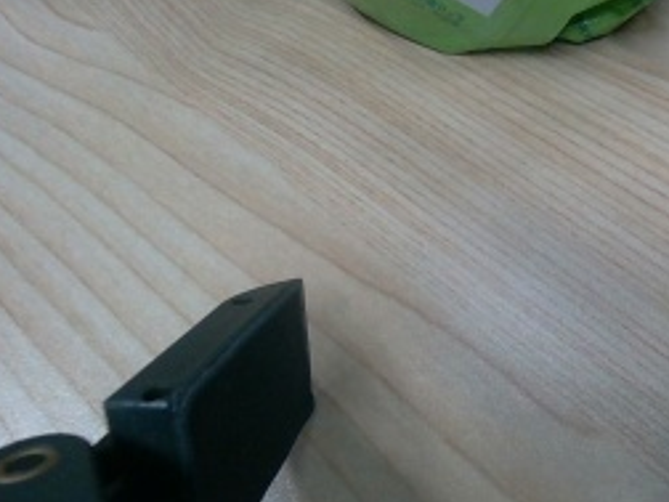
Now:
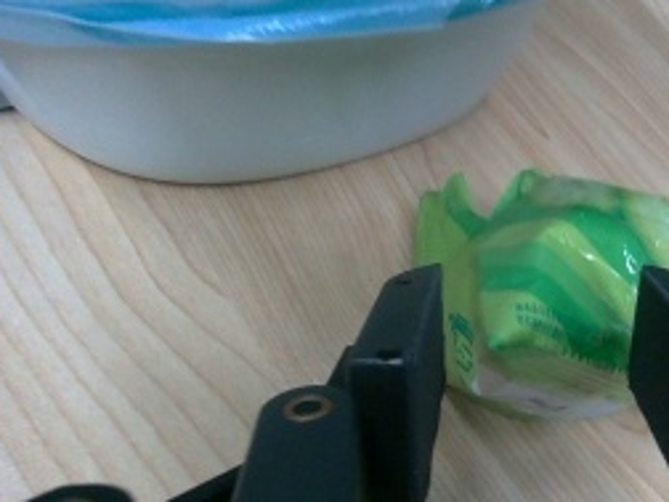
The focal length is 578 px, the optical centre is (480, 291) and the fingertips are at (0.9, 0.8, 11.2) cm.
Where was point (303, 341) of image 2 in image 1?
[185, 44]
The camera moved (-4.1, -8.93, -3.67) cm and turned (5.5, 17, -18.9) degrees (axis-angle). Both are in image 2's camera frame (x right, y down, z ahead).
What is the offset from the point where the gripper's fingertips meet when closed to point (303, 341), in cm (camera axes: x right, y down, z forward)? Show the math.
Match in image 1: (185, 44)
Lens distortion: small
Corrected for the turn = (185, 44) rotated by (-5.5, -17, 18.9) degrees = (61, -58)
Parallax in y = -58 - 341 = -399 px
Pixels from centre = -58 - 291 = -349 px
Depth = (focal length · move down - pixels from centre · move ahead) / parallax = (578 · (-8.93) - (-349) · (-3.67)) / (-399) = (-5161.54 - 1280.83) / (-399) = -6442.37 / (-399) = 16.1 cm
Right of the camera = (x - centre x) · depth / focal length = (303 - 480) · 16.1 / 578 = -4.9 cm
Down from the camera = (y - centre y) · depth / focal length = (341 - 291) · 16.1 / 578 = 1.4 cm
Offset = (right, down, depth) - fingertips = (-4.9, 1.4, 16.1) - (0.9, 0.8, 11.2) = (-5.8, 0.6, 4.9) cm
Between the fingers? no
